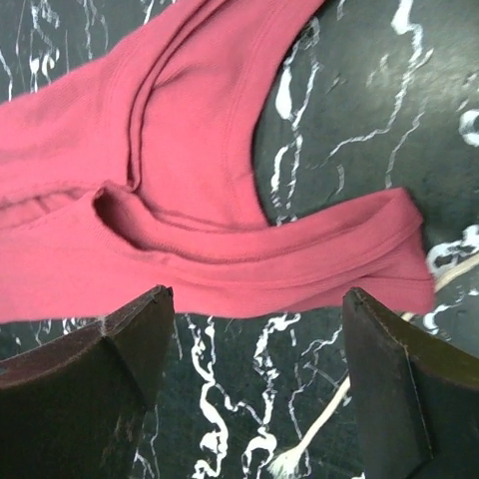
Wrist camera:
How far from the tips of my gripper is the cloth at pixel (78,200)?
20.6cm

